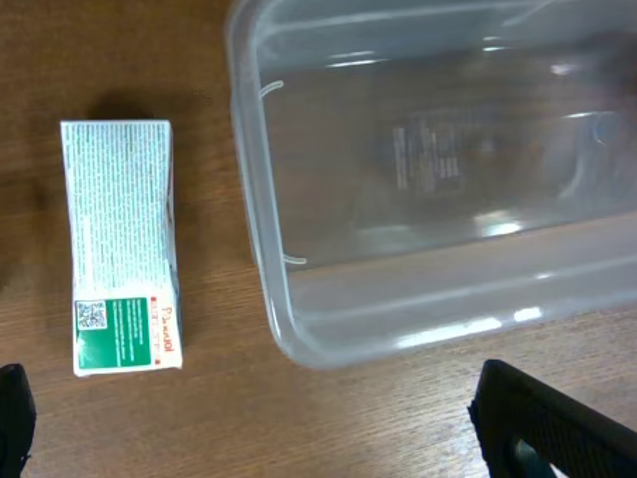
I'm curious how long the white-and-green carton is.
Approx. 118 millimetres

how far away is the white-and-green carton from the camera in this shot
Approx. 214 millimetres

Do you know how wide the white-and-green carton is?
Approx. 47 millimetres

